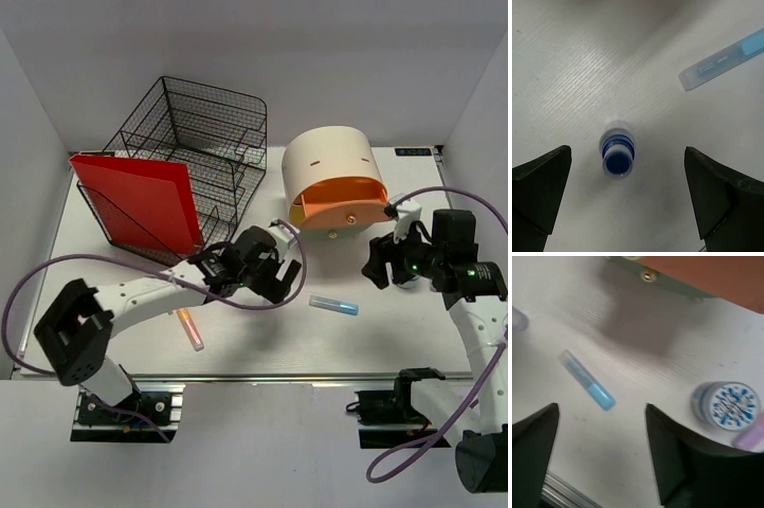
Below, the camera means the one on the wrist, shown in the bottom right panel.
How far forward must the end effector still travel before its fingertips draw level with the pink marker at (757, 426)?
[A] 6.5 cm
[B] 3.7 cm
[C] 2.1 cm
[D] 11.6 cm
A

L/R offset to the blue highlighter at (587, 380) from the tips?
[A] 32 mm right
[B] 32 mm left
B

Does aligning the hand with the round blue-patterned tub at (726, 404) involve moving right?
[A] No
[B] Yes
B

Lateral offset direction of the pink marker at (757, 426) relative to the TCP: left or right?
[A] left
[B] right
B

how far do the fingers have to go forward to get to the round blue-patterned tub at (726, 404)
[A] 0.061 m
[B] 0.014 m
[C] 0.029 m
A

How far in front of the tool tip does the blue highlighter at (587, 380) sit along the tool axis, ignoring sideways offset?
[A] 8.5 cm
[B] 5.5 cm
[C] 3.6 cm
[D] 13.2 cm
D

